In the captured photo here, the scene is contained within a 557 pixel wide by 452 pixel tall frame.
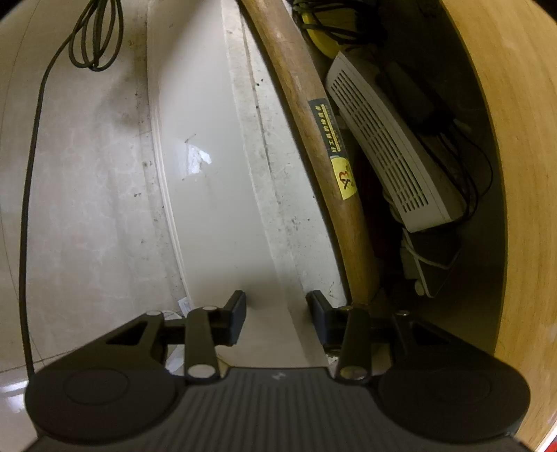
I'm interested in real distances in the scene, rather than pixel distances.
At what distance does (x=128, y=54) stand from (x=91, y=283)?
0.23 meters

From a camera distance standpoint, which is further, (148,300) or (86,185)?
(148,300)

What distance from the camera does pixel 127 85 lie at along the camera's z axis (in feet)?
0.63

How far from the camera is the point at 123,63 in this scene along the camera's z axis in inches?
7.25

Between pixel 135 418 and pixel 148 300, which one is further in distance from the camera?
pixel 148 300

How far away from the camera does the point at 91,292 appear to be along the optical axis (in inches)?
6.92

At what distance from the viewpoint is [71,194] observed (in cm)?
16.5

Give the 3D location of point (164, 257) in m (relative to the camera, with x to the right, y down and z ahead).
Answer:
(-0.103, 0.022, 0.222)

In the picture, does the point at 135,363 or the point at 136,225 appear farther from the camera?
the point at 136,225

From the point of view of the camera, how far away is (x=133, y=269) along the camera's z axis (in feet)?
0.67

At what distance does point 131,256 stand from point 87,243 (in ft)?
0.14

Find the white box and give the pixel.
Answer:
(393,156)

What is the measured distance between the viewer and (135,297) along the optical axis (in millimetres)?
202

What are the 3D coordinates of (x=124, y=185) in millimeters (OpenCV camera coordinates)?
(-134, -43, 198)

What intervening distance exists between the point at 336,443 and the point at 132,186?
23.1 cm

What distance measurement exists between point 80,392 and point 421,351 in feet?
0.29

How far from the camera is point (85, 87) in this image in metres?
0.16

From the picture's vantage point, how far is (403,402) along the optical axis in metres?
0.04
